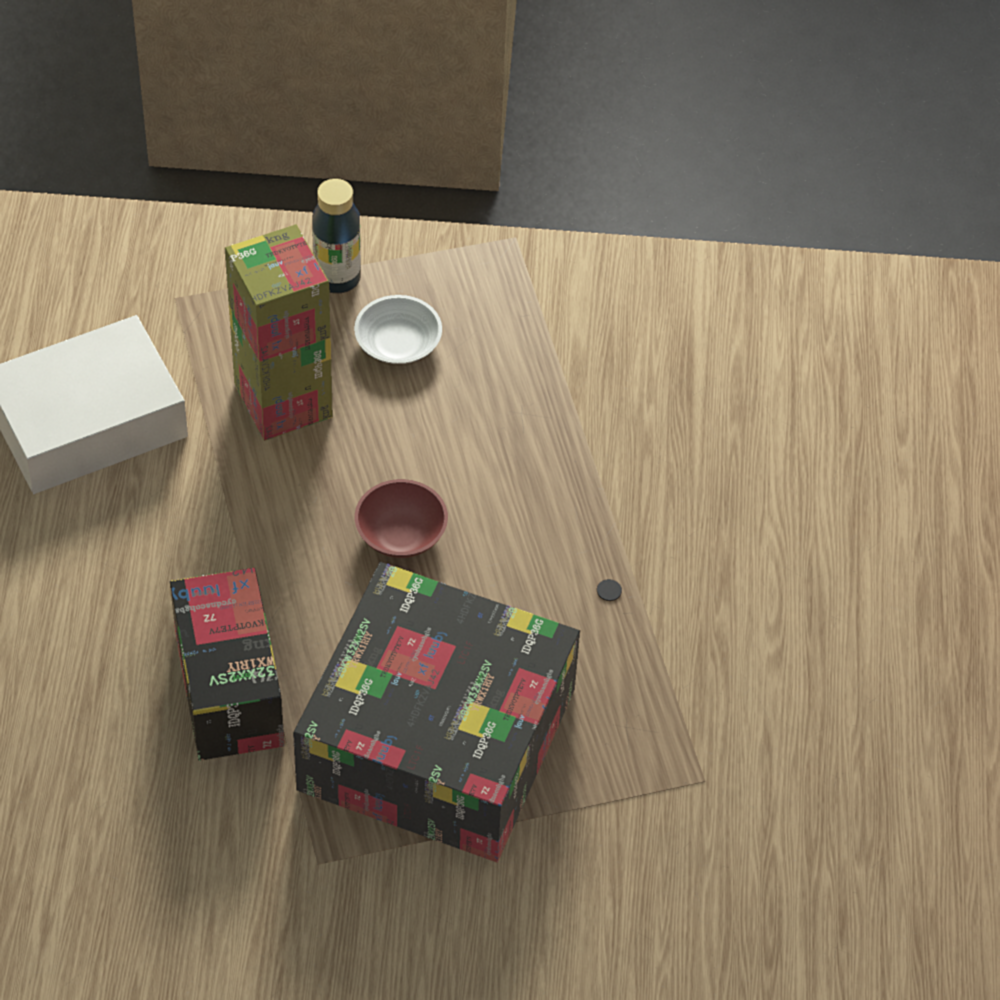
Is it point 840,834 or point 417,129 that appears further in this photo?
point 417,129

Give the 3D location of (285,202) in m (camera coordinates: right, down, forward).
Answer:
(-0.277, -0.385, 3.690)

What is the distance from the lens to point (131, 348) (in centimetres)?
245.0

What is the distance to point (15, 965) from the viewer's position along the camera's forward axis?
7.088 ft

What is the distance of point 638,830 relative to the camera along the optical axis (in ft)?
7.366

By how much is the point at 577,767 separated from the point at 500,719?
0.363 ft

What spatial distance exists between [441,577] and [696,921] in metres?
0.375

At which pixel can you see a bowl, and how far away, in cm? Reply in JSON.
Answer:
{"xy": [398, 329], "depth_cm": 253.1}

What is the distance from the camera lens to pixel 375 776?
2.189 metres

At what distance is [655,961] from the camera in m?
2.178

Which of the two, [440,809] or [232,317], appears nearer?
[440,809]

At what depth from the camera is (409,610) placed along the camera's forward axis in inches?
88.68

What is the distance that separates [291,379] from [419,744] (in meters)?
0.384

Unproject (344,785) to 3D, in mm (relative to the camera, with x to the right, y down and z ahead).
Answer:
(-121, 222, 2219)

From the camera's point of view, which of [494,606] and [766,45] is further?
[766,45]

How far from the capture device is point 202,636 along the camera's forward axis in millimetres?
2248

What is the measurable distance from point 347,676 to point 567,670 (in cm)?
17.5

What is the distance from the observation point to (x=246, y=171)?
371.1 cm
